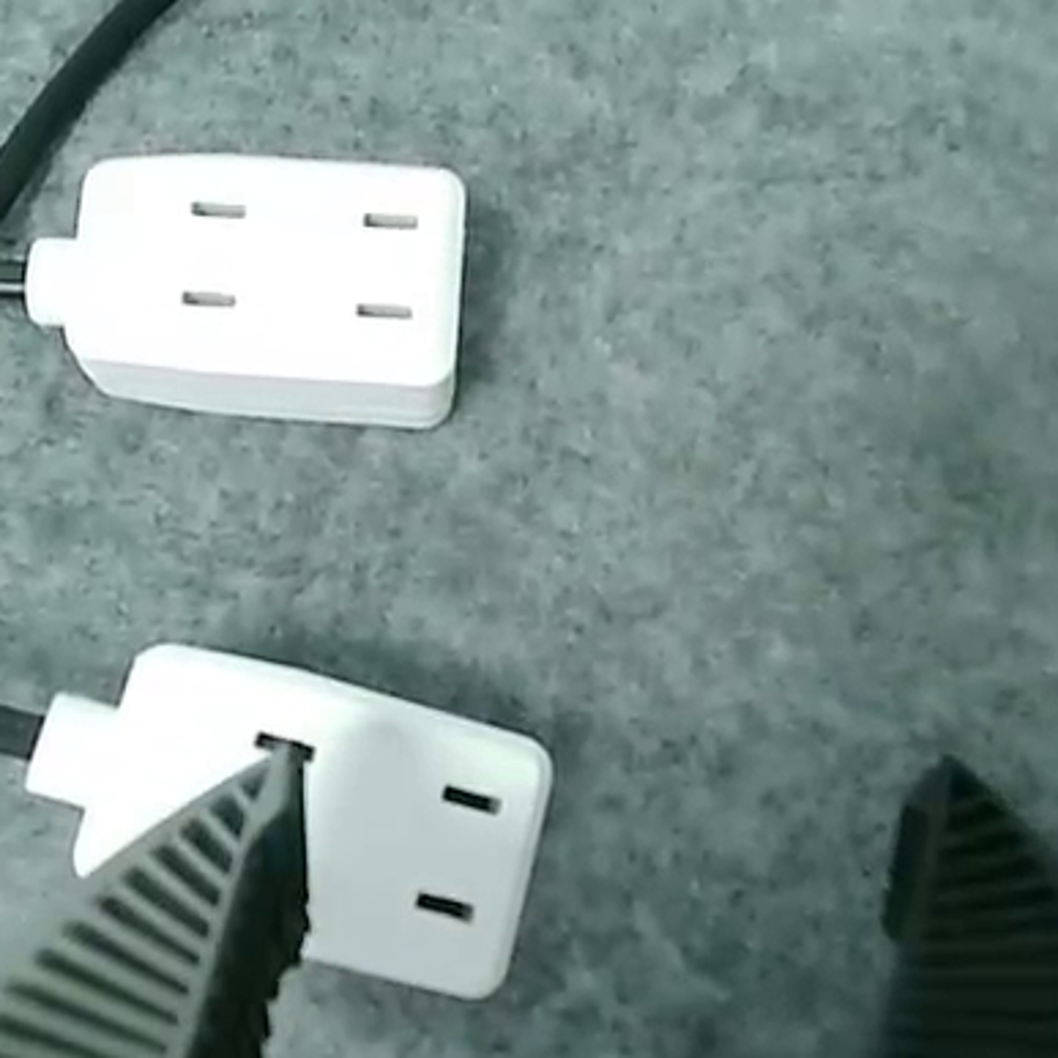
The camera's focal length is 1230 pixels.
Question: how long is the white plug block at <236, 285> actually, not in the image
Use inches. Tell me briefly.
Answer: From one end to the other, the white plug block at <236, 285> is roughly 2.2 in.

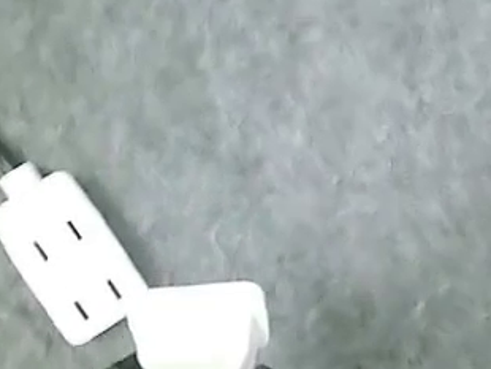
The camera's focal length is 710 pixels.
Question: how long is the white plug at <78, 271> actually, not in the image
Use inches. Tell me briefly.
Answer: From one end to the other, the white plug at <78, 271> is roughly 2.2 in.

